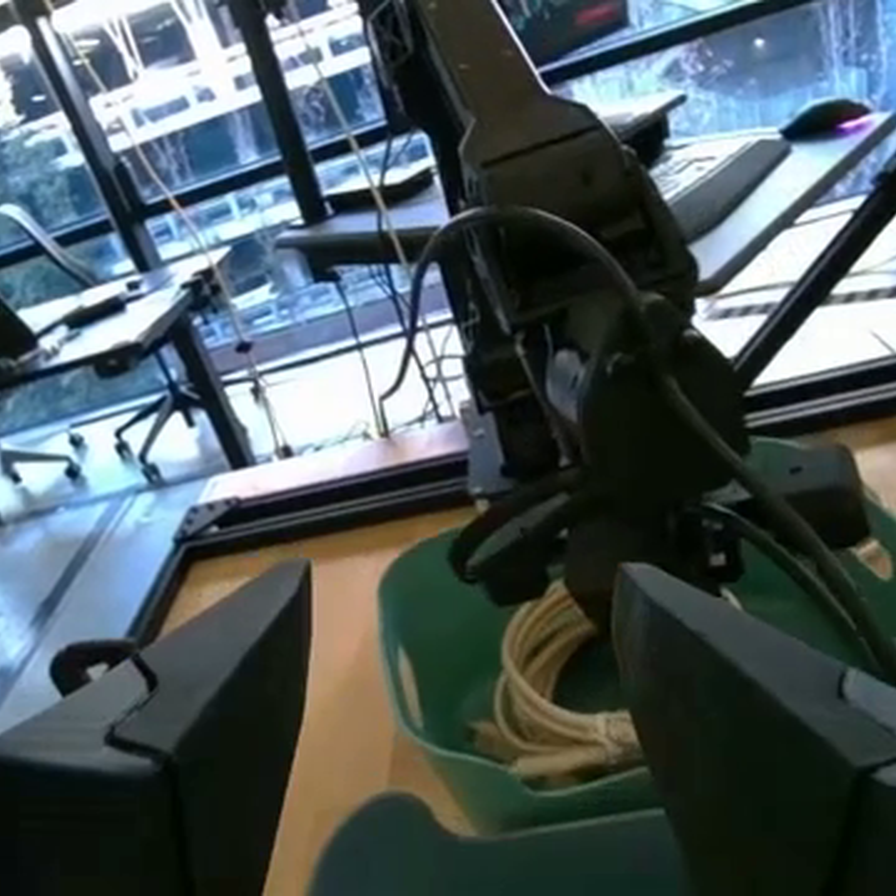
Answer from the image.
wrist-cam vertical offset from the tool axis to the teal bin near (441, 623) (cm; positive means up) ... -22.9
